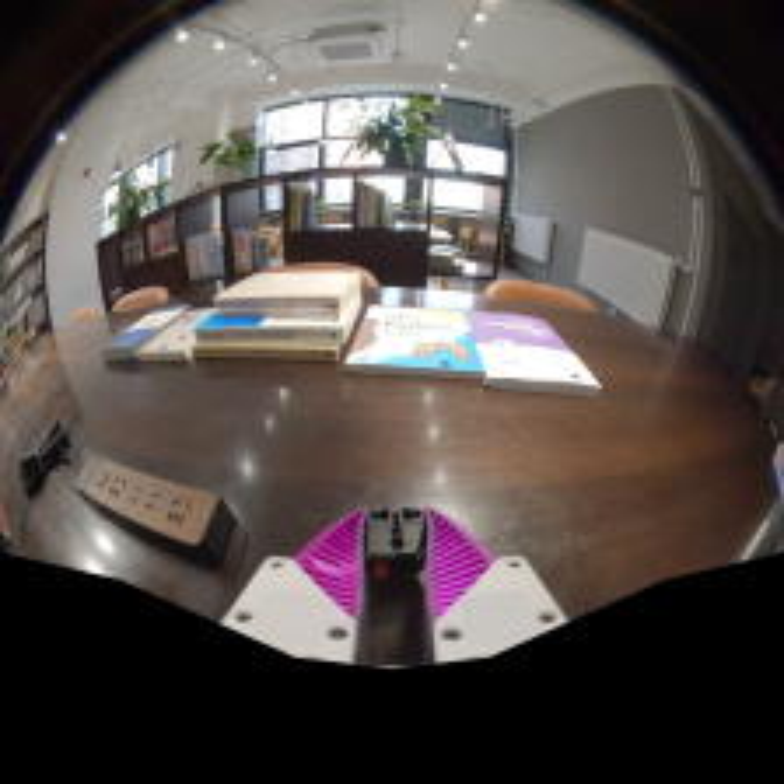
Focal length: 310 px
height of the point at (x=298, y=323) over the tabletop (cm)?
5.3 cm.
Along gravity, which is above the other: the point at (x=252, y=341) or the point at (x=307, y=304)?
The point at (x=307, y=304).
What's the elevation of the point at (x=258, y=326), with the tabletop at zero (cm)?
5.1 cm.
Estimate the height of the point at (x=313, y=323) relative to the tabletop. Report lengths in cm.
5.3 cm.
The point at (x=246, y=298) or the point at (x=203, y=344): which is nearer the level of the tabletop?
The point at (x=203, y=344).
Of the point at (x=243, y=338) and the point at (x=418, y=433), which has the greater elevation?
The point at (x=243, y=338).
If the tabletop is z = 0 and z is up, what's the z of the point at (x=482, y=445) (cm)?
0.0 cm.
